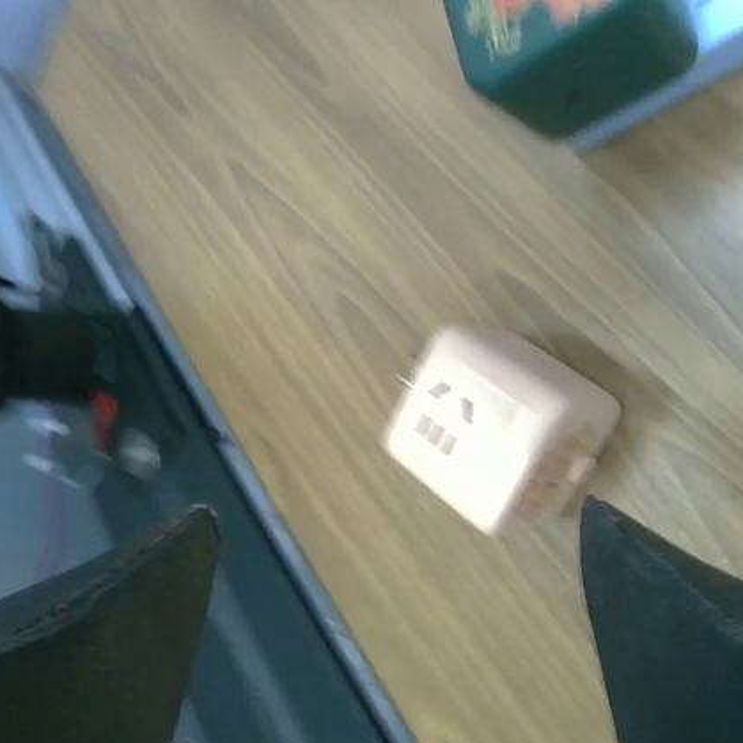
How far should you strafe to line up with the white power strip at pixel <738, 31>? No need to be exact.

Looks like 10 centimetres to the right.

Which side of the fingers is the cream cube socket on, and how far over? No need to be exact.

Roughly 3 centimetres to the right.

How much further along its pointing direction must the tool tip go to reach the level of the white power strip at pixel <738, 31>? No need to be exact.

Looks like 15 centimetres.

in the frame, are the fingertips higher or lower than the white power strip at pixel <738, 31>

In the frame, the fingertips appear lower than the white power strip at pixel <738, 31>.

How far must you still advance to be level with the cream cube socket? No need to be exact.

7 centimetres in the pointing direction.

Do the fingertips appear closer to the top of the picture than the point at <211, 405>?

No.

